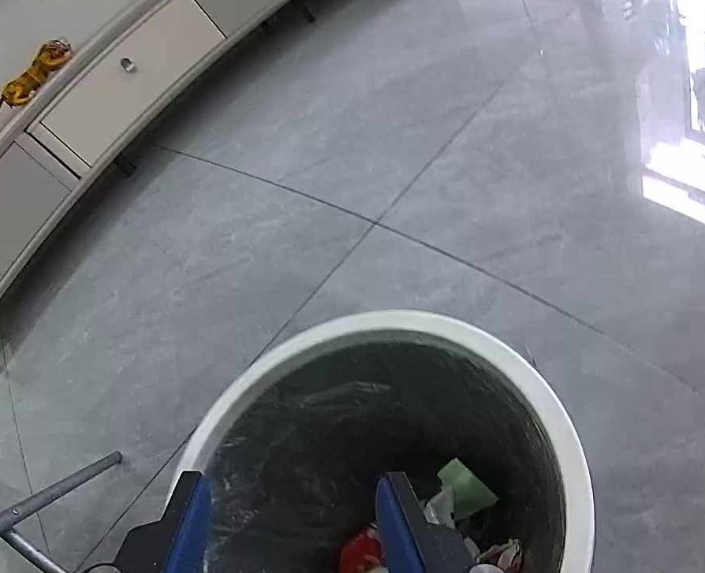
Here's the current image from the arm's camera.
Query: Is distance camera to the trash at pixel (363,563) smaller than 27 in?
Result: yes
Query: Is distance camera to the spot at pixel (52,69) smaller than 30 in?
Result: no
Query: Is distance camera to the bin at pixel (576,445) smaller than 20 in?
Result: yes
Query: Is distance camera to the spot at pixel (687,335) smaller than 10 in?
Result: no
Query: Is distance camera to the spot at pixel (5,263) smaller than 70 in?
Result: yes
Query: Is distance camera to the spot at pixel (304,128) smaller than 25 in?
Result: no
